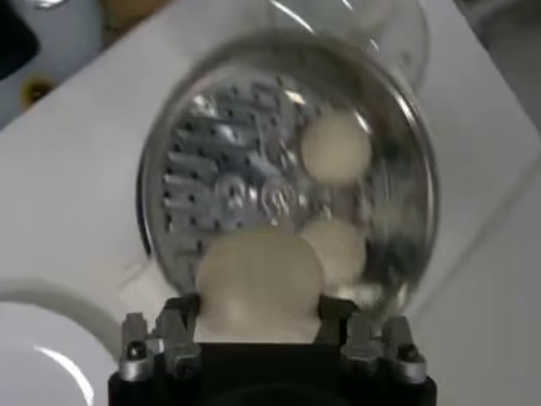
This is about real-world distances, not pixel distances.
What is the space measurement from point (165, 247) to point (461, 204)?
0.54 metres

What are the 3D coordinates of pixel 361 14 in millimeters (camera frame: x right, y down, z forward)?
(142, -299, 664)

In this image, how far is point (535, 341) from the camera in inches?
20.36

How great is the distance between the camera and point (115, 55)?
519 millimetres

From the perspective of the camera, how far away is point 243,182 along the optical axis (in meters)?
0.42

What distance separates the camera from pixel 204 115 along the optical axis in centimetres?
41.0

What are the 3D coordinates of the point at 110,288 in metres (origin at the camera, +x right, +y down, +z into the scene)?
(-0.201, 0.108, 0.498)

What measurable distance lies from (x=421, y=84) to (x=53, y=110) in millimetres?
565

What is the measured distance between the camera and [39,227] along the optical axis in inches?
18.58

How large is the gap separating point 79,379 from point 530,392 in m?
0.52

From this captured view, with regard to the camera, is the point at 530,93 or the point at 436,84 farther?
the point at 530,93

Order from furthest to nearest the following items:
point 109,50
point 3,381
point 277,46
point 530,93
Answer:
point 530,93 > point 109,50 > point 3,381 > point 277,46

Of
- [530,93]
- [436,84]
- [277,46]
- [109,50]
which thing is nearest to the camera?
[277,46]

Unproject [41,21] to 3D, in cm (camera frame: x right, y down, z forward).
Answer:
(-54.6, -43.2, 93.6)

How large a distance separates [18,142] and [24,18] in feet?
2.08

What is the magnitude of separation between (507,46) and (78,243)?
4.826 feet

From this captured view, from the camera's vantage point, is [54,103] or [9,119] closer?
[54,103]

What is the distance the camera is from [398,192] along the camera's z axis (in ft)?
1.46

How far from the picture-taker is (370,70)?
1.338 feet

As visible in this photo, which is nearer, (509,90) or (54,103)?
(54,103)

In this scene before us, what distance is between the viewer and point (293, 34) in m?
0.37

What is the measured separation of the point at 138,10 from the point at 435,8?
877mm

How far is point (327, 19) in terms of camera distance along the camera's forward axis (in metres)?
0.64
